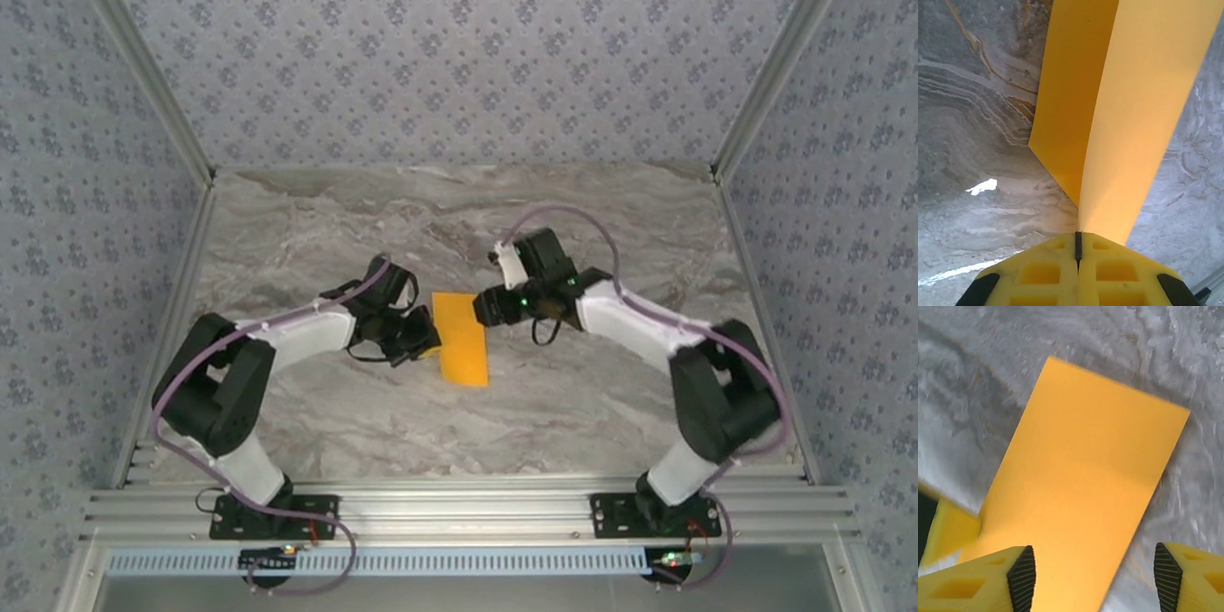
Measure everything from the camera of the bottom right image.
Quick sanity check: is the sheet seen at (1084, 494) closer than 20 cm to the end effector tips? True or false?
true

